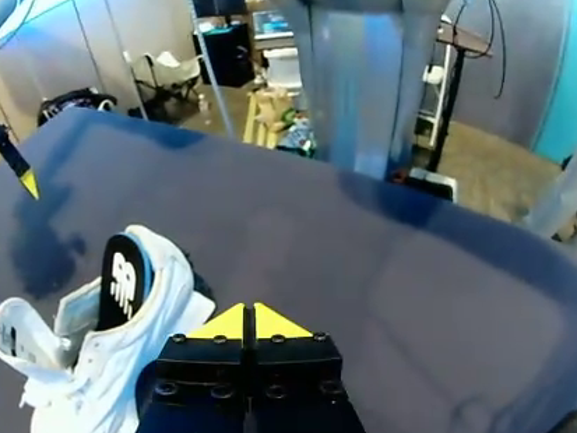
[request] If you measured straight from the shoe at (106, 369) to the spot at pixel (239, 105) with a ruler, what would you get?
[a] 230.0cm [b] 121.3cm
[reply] a
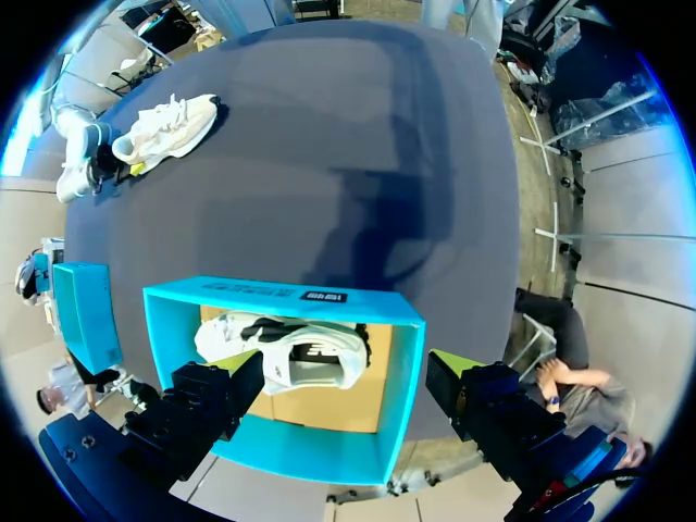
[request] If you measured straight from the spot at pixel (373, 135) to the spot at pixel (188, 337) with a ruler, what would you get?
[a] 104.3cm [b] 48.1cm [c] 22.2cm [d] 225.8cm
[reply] b
